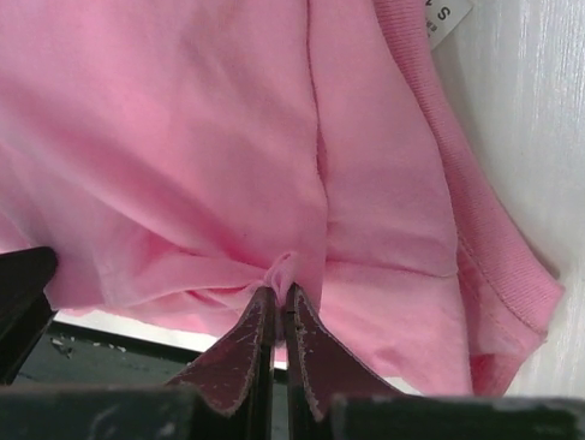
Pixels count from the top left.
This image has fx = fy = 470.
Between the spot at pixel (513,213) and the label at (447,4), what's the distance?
~63 mm
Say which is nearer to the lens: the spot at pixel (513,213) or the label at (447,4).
The label at (447,4)
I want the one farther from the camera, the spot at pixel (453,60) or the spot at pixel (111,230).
The spot at pixel (111,230)
